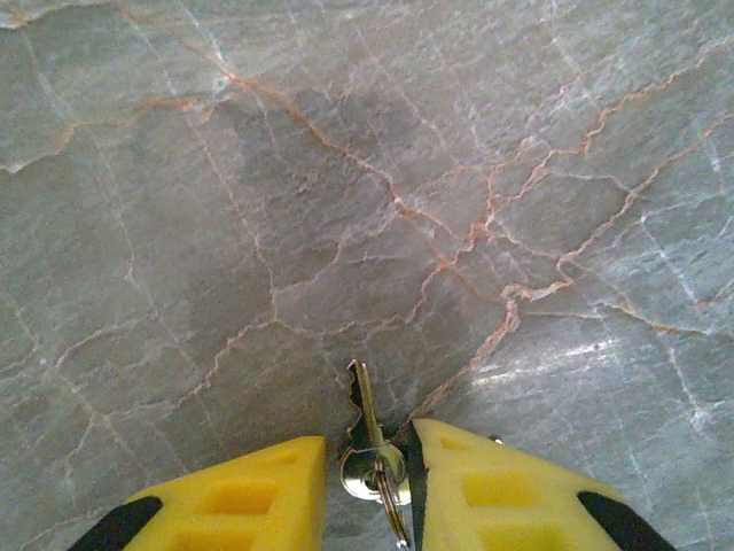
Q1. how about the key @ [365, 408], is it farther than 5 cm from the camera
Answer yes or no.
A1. yes

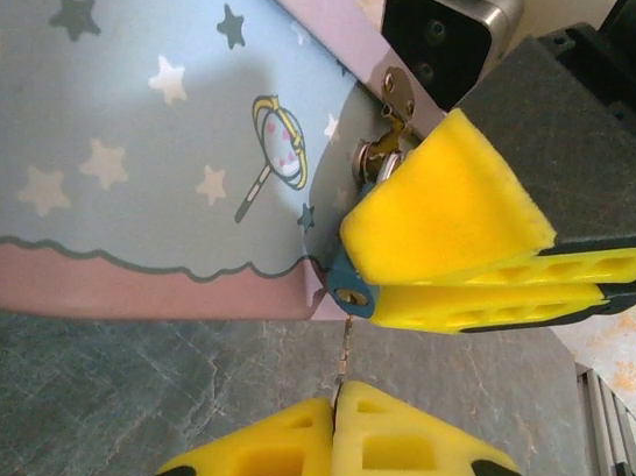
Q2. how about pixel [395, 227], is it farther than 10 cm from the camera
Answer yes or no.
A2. no

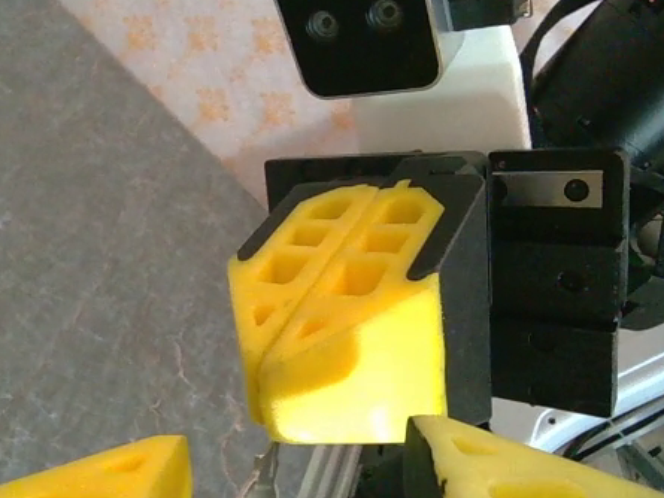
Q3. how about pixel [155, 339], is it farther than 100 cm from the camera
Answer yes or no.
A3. no

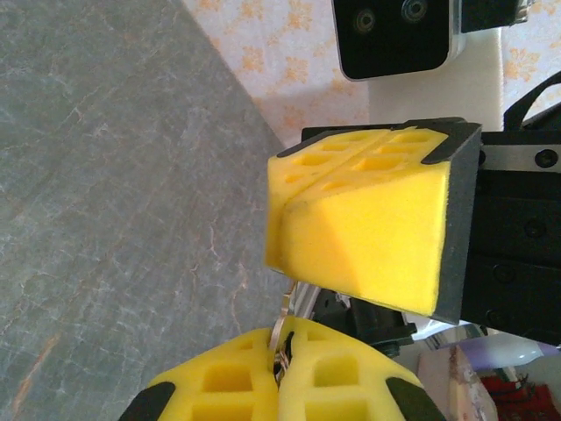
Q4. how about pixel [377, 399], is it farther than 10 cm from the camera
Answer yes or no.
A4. no

